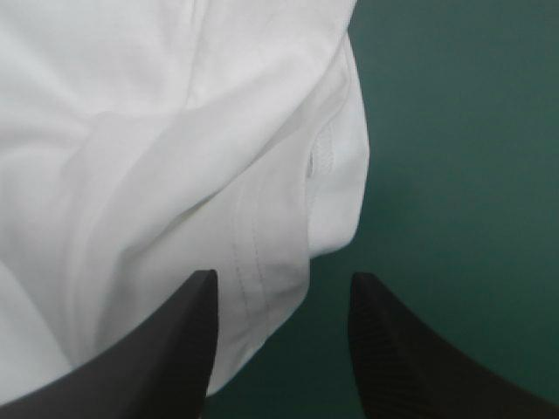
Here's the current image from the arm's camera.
distance camera the T-shirt seen at (x=175, y=132)
Answer in millimetres. 168 millimetres.
What's the distance to point (x=537, y=148) from the camera position? Answer in millimetres. 170 millimetres.
Can you tell if point (x=280, y=379) is closer to the camera than point (x=391, y=309)? No.
